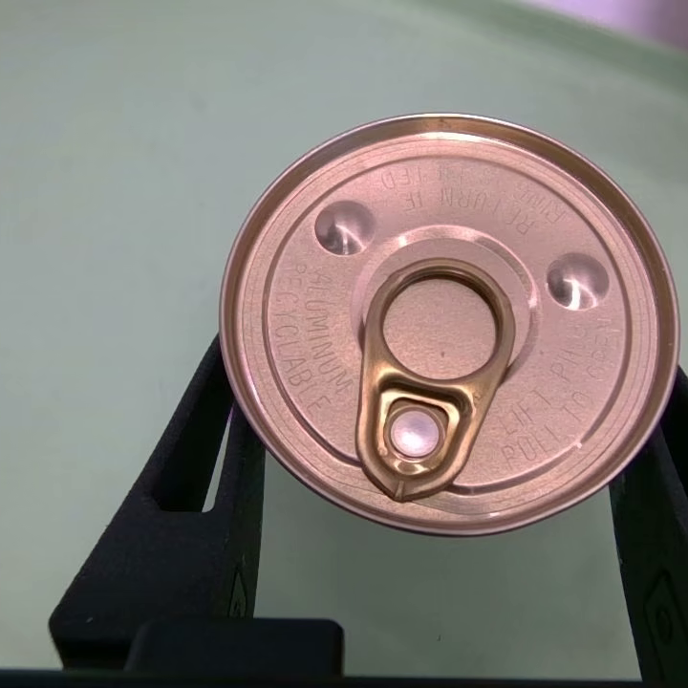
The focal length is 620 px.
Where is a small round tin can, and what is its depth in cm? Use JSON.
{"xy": [450, 304], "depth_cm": 9.4}
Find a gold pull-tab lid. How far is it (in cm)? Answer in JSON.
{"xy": [420, 412], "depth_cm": 8.8}
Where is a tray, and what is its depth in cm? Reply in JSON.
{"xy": [21, 151], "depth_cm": 22.3}
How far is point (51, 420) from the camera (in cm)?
17.8
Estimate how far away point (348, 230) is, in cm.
10.0
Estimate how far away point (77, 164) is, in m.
0.218
